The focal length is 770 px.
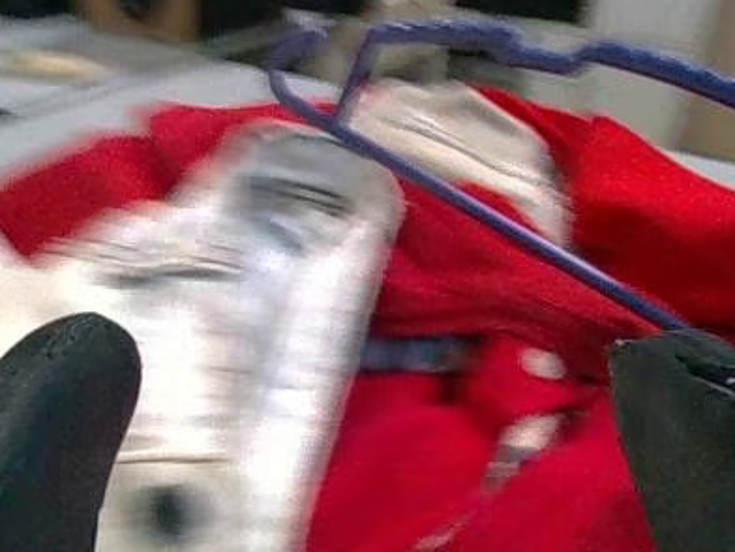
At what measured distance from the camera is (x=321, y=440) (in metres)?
0.26

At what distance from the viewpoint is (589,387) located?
0.954ft

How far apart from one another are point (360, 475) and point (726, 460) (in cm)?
18.0

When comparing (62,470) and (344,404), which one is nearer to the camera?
(62,470)

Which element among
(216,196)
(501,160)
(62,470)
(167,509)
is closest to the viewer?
(62,470)

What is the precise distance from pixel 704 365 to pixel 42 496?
69 millimetres

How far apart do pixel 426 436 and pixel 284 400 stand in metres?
0.05

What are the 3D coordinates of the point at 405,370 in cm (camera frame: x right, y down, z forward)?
(1.5, 3.8, 30.6)

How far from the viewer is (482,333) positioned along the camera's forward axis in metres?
0.29

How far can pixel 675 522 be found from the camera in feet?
0.28

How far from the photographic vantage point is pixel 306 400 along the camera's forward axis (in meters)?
0.27

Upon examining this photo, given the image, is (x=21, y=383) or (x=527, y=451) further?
(x=527, y=451)

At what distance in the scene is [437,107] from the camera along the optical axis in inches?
19.89

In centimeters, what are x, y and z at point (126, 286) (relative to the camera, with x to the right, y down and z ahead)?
(-9.0, 0.4, 27.8)

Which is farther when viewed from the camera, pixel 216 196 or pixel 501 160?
pixel 501 160

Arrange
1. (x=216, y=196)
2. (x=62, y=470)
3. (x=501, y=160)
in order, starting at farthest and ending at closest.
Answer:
(x=501, y=160)
(x=216, y=196)
(x=62, y=470)

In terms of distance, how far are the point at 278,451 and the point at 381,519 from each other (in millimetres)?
41

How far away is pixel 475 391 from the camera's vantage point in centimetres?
27.9

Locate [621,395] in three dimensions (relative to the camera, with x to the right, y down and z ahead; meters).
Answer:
(0.032, 0.015, 0.098)

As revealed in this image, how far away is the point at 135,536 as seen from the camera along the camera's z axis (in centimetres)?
21.6

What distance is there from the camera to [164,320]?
10.68 inches

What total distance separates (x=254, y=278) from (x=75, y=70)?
0.66 m

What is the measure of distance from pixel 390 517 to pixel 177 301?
11.0cm
